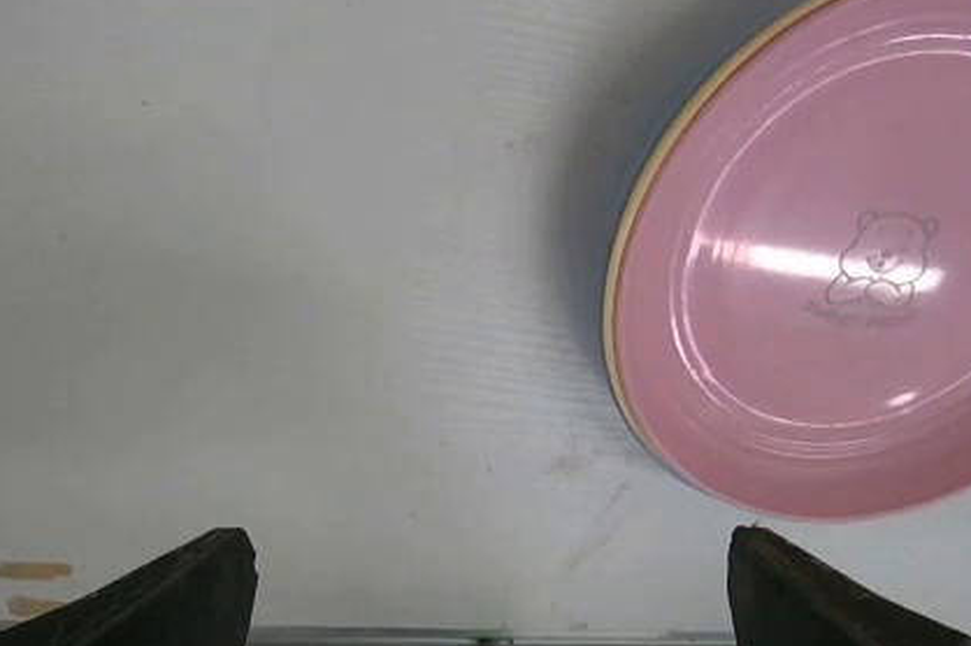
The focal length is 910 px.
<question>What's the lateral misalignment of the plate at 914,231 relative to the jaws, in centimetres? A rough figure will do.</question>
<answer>From here, 14 centimetres to the right.</answer>
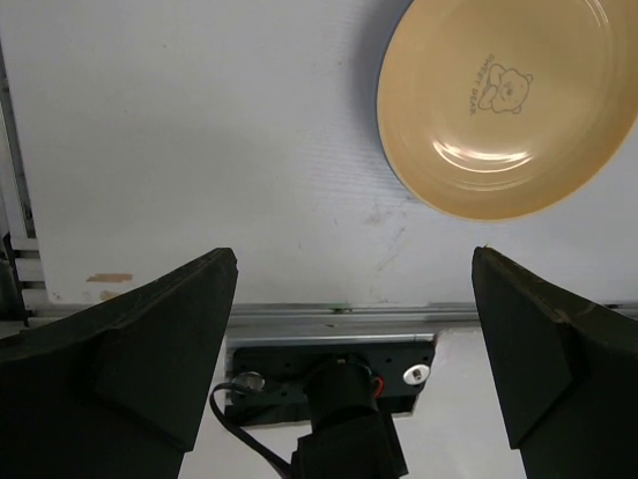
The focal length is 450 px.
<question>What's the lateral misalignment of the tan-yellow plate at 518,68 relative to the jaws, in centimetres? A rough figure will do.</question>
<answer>From here, 12 centimetres to the right.</answer>
